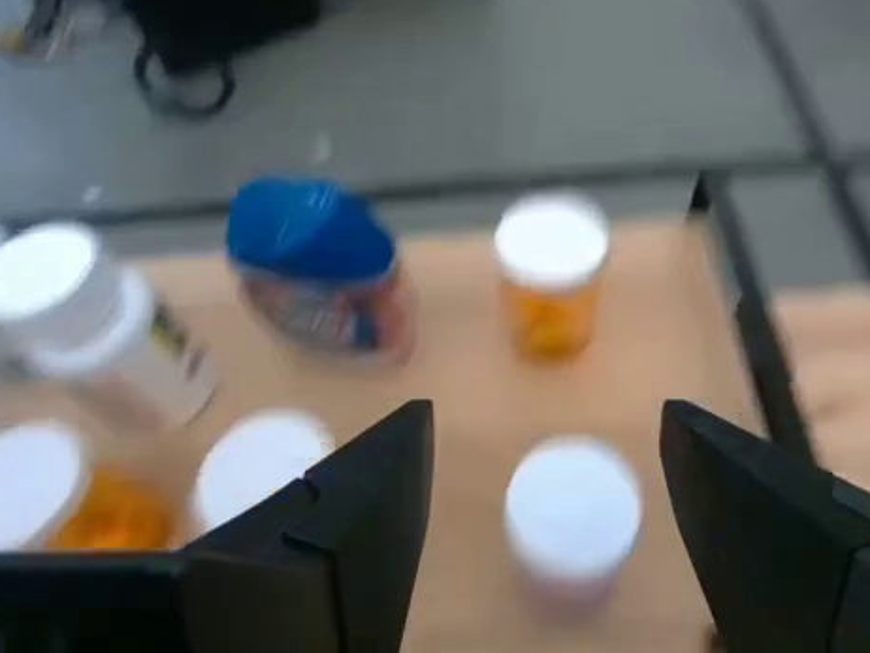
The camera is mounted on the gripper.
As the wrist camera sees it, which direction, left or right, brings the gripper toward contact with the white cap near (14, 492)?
left
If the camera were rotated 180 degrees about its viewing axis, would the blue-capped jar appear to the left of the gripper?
no
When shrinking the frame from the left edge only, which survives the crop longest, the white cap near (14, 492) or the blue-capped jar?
the blue-capped jar
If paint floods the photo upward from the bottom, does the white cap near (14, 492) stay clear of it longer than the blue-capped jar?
no
